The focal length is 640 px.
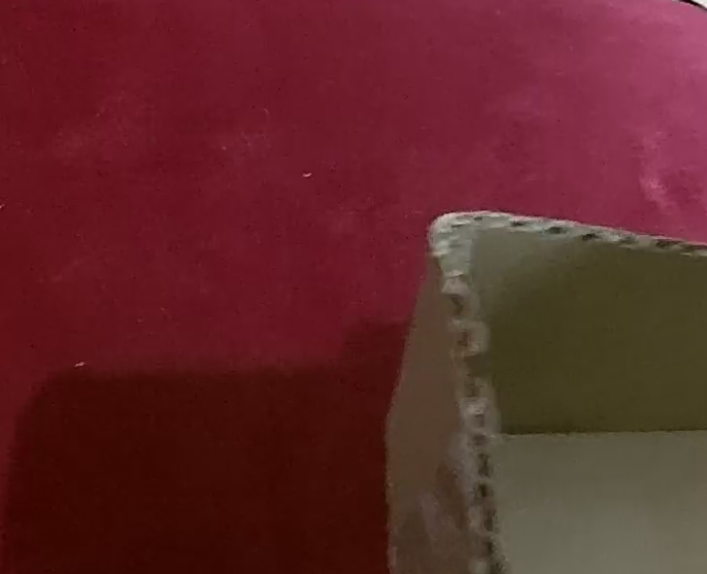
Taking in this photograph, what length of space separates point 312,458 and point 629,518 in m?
0.079

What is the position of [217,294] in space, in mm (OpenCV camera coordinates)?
(-37, 2, 171)

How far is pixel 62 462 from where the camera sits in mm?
137

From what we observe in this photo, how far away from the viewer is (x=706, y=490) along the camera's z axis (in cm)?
14.2

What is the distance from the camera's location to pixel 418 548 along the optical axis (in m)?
0.097

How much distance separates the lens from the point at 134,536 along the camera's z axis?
12.7cm

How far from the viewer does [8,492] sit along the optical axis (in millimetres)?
131

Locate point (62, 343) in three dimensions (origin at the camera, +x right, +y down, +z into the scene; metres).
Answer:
(-0.078, 0.013, 0.158)

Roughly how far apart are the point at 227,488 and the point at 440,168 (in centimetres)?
12.7

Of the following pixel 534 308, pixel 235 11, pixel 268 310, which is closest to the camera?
pixel 534 308

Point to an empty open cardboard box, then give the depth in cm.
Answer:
[689,546], 13.3 cm

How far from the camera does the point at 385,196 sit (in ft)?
0.652

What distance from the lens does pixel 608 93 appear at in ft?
0.828

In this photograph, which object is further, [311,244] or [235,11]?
[235,11]

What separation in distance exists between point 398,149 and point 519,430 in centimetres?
10.8

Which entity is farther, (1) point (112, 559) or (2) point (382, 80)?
(2) point (382, 80)

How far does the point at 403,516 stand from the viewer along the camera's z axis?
0.114m

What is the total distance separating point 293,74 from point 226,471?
163mm
